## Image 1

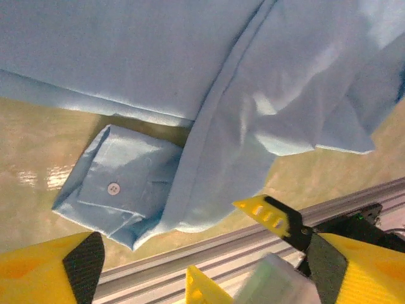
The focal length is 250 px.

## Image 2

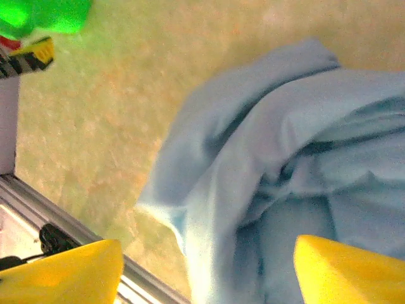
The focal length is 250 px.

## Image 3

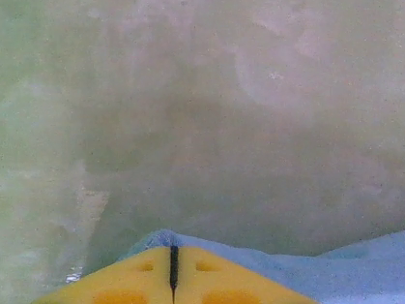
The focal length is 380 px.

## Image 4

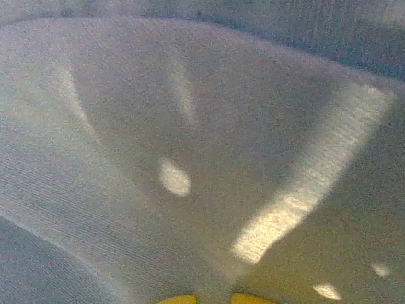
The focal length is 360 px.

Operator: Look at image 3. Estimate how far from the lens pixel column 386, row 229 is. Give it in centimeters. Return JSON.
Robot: {"estimate_cm": 16.3}
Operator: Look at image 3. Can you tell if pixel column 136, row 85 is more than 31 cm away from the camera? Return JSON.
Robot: {"estimate": false}
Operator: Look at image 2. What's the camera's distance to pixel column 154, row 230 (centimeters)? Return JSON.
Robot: {"estimate_cm": 38.2}
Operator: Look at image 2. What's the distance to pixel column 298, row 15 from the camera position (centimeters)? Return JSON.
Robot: {"estimate_cm": 25.3}
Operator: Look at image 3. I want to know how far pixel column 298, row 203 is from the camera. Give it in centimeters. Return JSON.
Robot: {"estimate_cm": 15.5}
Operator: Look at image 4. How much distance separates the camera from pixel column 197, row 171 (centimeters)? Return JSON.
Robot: {"estimate_cm": 8.3}
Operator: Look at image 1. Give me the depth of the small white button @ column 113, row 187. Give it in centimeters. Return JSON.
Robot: {"estimate_cm": 23.7}
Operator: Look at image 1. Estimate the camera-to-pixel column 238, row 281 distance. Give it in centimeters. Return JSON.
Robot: {"estimate_cm": 40.7}
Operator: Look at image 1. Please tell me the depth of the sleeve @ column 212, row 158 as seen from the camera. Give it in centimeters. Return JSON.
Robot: {"estimate_cm": 25.5}
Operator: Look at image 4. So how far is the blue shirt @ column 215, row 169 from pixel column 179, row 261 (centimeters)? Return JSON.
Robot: {"estimate_cm": 2.7}
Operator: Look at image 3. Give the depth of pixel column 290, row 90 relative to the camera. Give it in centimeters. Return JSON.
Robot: {"estimate_cm": 14.2}
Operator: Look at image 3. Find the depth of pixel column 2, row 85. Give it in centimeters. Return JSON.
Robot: {"estimate_cm": 12.7}
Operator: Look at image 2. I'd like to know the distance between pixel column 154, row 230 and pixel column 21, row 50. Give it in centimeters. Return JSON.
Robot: {"estimate_cm": 30.4}
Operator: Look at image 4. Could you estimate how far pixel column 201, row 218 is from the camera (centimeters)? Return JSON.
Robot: {"estimate_cm": 8.6}
